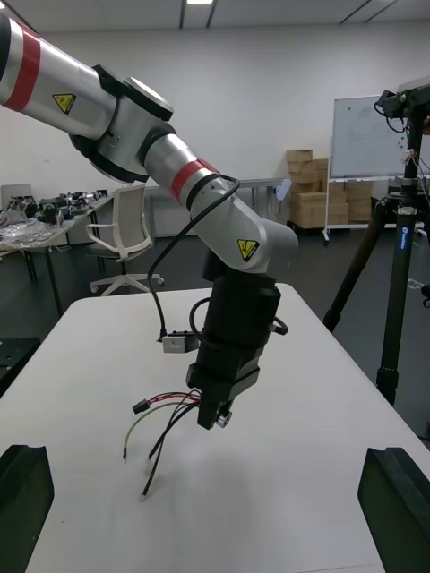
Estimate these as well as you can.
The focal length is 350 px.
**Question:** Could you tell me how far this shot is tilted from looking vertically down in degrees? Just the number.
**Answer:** 71

